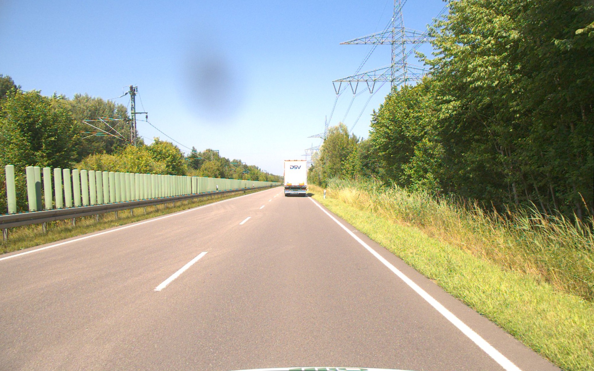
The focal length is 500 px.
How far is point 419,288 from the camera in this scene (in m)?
7.47

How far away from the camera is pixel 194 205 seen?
32.6 m

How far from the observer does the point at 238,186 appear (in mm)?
67121

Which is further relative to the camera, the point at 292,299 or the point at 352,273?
the point at 352,273

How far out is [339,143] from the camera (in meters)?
70.6

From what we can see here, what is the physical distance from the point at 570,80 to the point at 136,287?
32.9ft

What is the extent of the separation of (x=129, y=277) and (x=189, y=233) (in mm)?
7008

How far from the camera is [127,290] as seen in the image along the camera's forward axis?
7117 millimetres

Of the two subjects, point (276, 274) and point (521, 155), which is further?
point (521, 155)

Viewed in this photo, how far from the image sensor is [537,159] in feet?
43.1

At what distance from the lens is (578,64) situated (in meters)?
9.53

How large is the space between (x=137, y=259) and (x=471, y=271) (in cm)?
639

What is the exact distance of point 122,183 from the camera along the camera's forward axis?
21.6m

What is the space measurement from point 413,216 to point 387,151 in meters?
11.6

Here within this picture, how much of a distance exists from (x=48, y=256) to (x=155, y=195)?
15922 millimetres

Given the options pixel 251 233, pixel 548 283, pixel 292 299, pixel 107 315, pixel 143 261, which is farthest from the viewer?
pixel 251 233

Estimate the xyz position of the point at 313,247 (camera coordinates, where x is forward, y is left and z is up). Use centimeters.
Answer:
(1204, -27, -150)

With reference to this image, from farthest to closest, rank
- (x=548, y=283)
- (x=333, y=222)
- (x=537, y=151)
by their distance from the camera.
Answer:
(x=333, y=222) → (x=537, y=151) → (x=548, y=283)

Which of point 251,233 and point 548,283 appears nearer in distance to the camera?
point 548,283

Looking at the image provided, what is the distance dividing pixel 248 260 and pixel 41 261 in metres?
4.13

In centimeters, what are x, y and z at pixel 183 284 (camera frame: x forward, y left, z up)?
(764, 181, -148)

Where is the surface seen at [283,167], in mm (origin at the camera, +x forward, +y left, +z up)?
(54695, 1989, 1618)

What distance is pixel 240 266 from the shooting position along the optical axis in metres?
9.28
